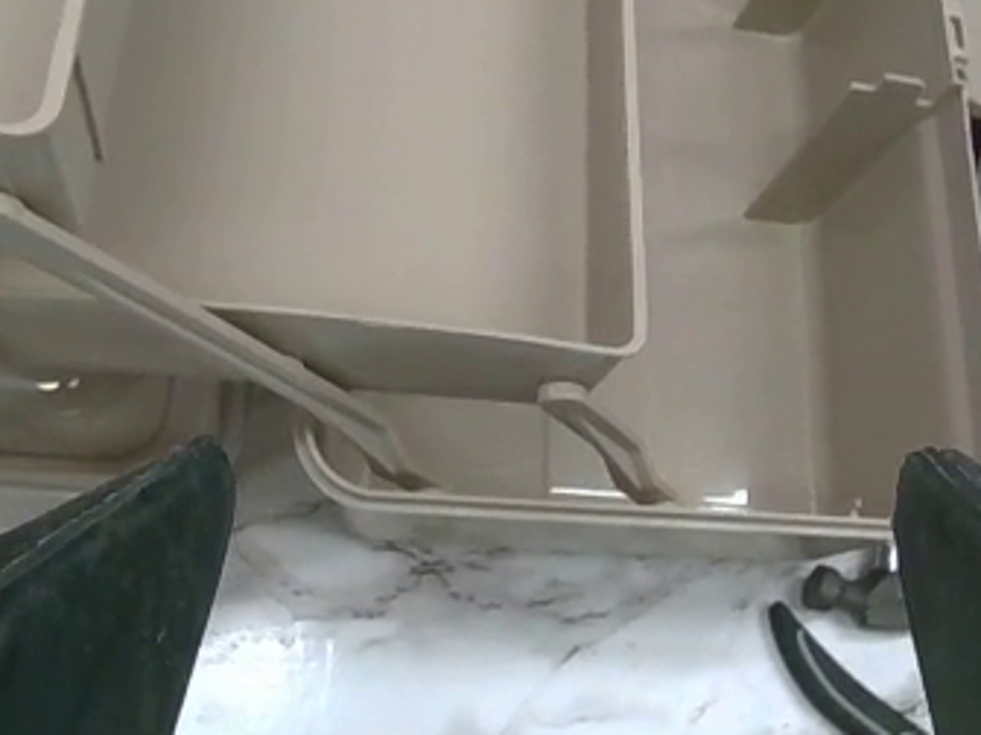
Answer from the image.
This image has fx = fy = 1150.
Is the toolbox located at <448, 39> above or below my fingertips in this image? Above.
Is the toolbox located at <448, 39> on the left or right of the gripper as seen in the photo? Left.
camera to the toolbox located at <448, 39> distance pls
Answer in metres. 0.318 metres.
